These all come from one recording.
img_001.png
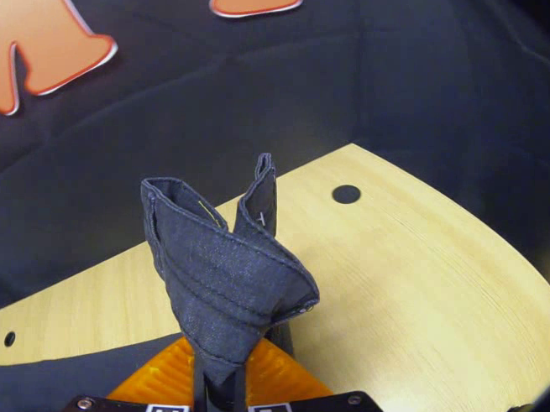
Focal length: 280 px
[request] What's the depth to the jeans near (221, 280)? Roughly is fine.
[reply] The jeans near (221, 280) appear at a camera distance of 4 inches.
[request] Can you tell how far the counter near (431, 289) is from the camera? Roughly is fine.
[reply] The depth of the counter near (431, 289) is 12 inches.
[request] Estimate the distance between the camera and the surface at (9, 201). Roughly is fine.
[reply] The surface at (9, 201) lies at roughly 12 inches from the camera.
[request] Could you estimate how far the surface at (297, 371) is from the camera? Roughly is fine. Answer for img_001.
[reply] The surface at (297, 371) is at a depth of 4 inches.
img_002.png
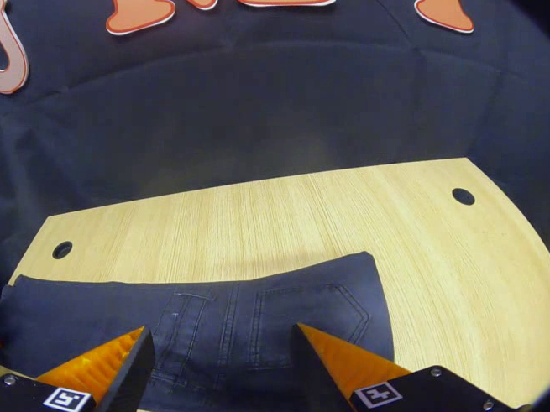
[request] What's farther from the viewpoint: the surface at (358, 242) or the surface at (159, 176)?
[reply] Out of the surface at (358, 242) and the surface at (159, 176), the one further from the camera is the surface at (159, 176).
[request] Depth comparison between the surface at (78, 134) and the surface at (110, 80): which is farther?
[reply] Comparing the surface at (78, 134) with the surface at (110, 80), the object at greater depth is the surface at (78, 134).
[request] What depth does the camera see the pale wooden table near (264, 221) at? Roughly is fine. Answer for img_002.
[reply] The photo places the pale wooden table near (264, 221) at a depth of 19 inches.
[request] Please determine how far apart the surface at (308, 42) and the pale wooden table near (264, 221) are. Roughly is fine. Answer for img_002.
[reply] A string stretched from the surface at (308, 42) to the pale wooden table near (264, 221) would measure 14 inches.
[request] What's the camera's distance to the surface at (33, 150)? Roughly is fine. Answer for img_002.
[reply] The surface at (33, 150) appears at a camera distance of 18 inches.
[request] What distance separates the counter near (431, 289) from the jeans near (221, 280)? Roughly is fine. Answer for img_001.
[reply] Measured in 3D, the distance from the counter near (431, 289) to the jeans near (221, 280) is 13 inches.
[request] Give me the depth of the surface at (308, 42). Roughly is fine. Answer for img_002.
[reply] Along the camera's viewing axis, the surface at (308, 42) is 14 inches out.
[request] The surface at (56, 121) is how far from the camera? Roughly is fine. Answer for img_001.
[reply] The surface at (56, 121) is at a depth of 11 inches.
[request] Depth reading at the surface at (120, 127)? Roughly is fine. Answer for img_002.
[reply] The surface at (120, 127) lies at roughly 18 inches from the camera.
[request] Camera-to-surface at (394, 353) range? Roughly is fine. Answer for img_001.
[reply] The camera is separated from the surface at (394, 353) by 10 inches.
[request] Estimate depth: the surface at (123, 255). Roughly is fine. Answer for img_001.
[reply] Looking through the camera, the surface at (123, 255) is about 19 inches away.
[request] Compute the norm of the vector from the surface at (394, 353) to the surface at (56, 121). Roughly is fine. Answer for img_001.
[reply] distance from the surface at (394, 353) to the surface at (56, 121) is roughly 23 inches
